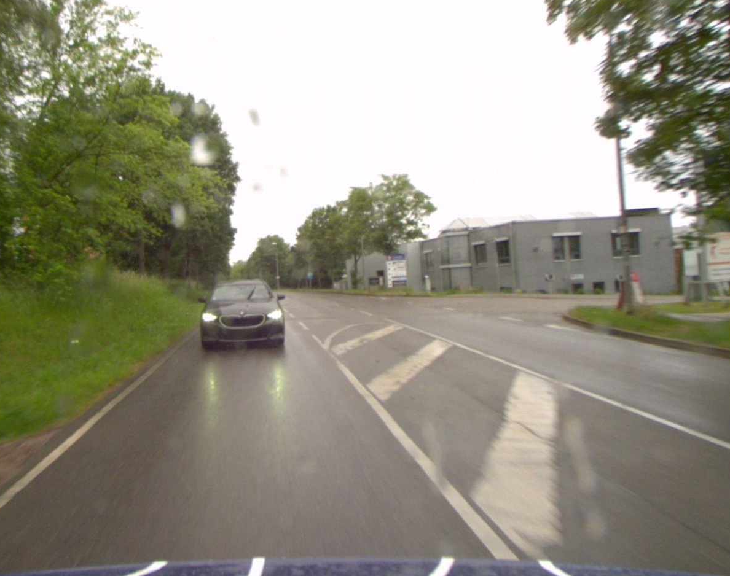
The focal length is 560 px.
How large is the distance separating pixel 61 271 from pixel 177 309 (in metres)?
14.1

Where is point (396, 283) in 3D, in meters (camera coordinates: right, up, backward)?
(1.72, 0.34, -39.91)

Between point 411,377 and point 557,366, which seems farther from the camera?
point 557,366

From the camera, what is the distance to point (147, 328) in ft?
60.2

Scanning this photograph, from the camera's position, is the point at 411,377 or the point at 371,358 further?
the point at 371,358

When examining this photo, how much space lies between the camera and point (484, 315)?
1895cm

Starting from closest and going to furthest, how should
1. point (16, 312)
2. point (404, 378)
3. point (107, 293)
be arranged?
point (404, 378)
point (16, 312)
point (107, 293)

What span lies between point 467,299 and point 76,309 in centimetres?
1915

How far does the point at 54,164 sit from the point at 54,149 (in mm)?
2060

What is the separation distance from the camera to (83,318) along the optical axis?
1537 centimetres

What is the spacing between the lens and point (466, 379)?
852 centimetres

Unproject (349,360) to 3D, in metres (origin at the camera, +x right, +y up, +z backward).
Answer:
(-0.38, -1.32, -10.43)

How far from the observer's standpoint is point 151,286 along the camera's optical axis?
28.1m

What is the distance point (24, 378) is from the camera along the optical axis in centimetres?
866

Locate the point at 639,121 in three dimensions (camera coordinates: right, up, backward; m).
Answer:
(5.72, 3.62, -13.43)

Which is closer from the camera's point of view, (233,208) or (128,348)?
(128,348)

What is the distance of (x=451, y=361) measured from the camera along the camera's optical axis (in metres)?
10.2

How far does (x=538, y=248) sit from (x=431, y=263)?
708 inches

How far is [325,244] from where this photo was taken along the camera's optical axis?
59.0 m

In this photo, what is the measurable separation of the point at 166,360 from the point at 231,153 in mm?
36936

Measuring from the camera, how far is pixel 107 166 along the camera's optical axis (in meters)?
19.9

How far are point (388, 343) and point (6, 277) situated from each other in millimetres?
11709

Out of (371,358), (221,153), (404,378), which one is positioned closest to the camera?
(404,378)
